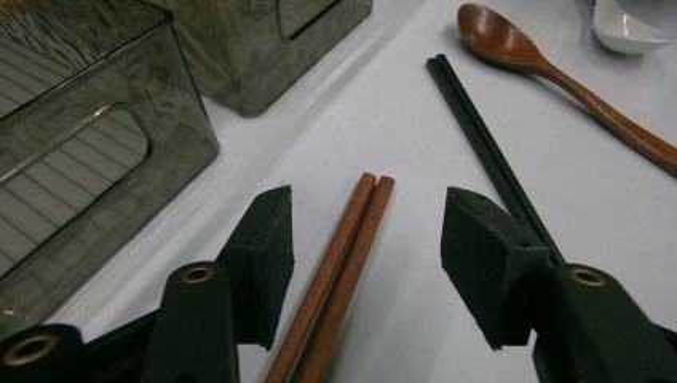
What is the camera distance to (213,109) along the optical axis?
0.698 feet

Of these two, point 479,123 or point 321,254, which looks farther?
point 479,123

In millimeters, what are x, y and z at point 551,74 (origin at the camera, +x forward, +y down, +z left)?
(216, -74, -134)

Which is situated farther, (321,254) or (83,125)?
(321,254)

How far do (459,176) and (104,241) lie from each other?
0.565ft

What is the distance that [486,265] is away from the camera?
0.255 ft

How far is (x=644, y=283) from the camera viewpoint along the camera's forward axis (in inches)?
6.00

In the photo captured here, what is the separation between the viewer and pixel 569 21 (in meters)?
0.272

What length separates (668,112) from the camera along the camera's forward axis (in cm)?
21.3

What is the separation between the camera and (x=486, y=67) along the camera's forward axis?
0.778ft

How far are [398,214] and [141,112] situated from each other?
121mm

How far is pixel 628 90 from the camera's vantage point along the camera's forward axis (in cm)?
22.5

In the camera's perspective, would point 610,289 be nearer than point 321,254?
Yes

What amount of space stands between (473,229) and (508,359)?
0.085m

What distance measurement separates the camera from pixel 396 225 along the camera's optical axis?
16.8 centimetres

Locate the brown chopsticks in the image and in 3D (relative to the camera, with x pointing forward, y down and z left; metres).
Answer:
[339,270], at (0.155, 0.035, 0.000)

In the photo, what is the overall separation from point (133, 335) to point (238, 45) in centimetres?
14.6

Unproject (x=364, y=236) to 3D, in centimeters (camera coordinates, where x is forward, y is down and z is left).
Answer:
(15.7, 2.1, -1.2)
